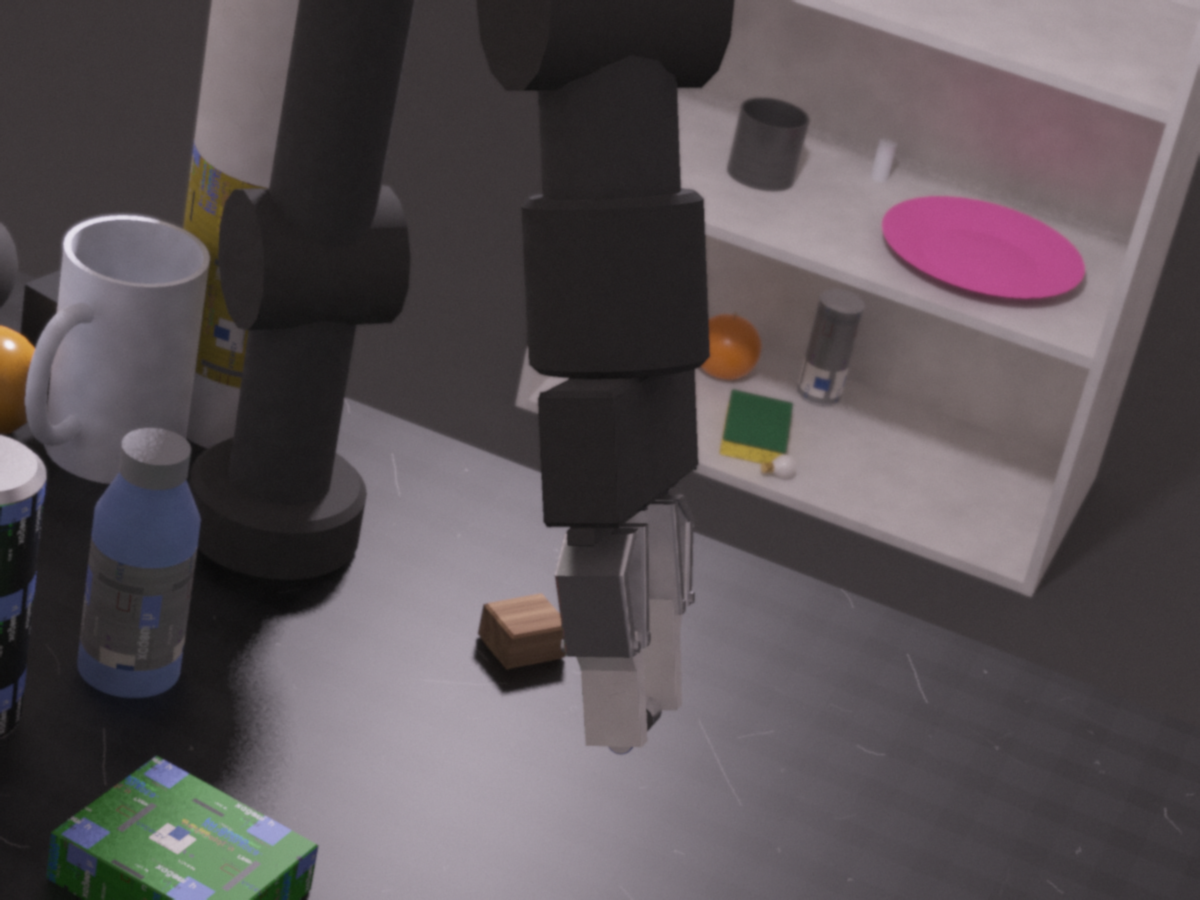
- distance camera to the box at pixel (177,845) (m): 1.22
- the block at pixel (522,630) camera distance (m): 1.41
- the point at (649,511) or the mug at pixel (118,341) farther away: mug at pixel (118,341)
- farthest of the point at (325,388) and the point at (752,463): point at (752,463)
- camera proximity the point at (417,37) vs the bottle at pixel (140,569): bottle at pixel (140,569)
